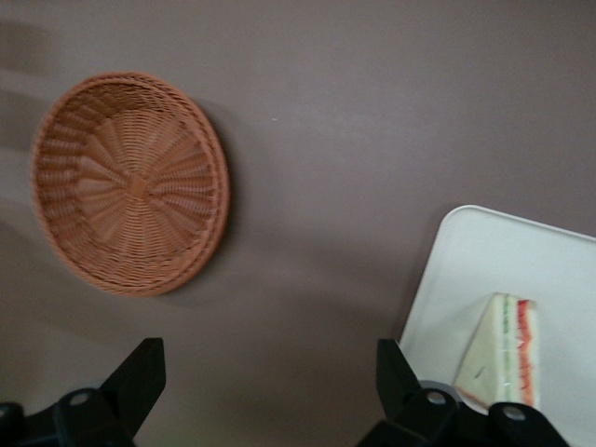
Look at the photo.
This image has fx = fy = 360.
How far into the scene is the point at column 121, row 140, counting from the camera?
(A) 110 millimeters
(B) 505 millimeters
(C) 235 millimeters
B
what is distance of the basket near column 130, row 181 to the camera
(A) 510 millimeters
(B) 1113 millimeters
A
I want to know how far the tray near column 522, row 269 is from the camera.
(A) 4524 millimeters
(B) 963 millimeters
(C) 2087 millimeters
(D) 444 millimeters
D
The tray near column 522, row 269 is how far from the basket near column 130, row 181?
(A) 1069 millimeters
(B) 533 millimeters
B
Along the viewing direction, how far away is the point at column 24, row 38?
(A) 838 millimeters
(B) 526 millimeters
B
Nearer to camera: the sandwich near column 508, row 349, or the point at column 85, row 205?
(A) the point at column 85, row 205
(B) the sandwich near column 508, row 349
B
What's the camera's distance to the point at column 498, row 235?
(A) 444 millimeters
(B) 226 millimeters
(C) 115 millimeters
A
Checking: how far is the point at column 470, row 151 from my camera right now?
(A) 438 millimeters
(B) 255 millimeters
A
